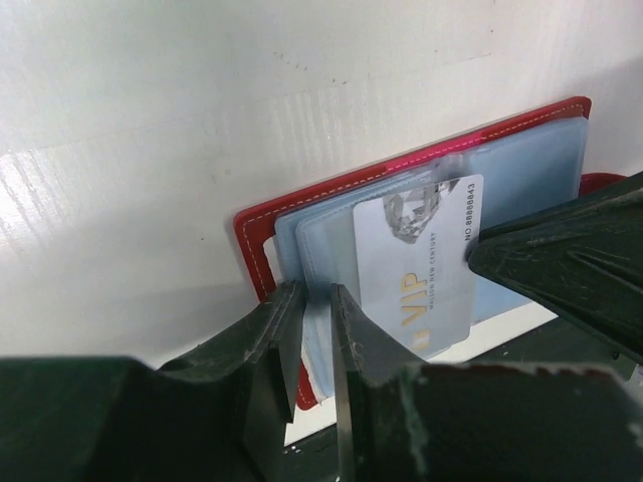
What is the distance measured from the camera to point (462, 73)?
0.456 feet

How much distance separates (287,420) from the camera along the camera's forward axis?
0.117 meters

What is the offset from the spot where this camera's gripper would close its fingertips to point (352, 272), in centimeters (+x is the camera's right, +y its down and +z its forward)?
(1.5, -0.6, 0.1)

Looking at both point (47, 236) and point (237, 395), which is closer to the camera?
point (237, 395)

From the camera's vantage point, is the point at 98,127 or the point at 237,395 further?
the point at 98,127

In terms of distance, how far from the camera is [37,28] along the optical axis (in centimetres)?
8.9

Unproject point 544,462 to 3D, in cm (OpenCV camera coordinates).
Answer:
(1.6, 1.6, 2.8)

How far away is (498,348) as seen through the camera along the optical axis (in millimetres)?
245

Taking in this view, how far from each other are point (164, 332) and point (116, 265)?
32mm

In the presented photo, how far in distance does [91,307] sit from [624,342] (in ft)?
0.600

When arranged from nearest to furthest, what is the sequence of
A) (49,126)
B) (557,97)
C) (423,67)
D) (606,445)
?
(606,445)
(49,126)
(423,67)
(557,97)

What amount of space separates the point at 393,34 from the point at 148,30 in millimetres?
71

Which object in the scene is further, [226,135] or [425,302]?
[425,302]

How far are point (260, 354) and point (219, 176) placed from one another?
6.4 centimetres

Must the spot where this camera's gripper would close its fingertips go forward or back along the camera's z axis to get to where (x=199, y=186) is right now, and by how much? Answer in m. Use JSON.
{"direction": "back", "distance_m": 0.029}

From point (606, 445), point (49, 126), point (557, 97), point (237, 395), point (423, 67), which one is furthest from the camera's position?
point (557, 97)

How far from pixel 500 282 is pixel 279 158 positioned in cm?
10.0

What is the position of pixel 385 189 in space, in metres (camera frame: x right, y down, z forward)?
(0.021, -0.020, 0.141)

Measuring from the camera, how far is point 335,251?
0.143m

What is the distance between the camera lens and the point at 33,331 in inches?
4.77

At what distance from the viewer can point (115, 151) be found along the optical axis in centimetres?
10.7

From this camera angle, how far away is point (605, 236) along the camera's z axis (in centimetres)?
13.1

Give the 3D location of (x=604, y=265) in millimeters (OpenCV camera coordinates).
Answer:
(97, 7, 136)

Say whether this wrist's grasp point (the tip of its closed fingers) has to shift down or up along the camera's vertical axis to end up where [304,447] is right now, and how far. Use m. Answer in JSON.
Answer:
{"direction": "down", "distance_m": 0.093}

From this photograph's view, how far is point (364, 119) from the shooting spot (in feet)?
0.434

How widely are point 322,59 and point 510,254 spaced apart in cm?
9.9

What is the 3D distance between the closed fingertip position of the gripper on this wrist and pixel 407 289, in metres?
0.041
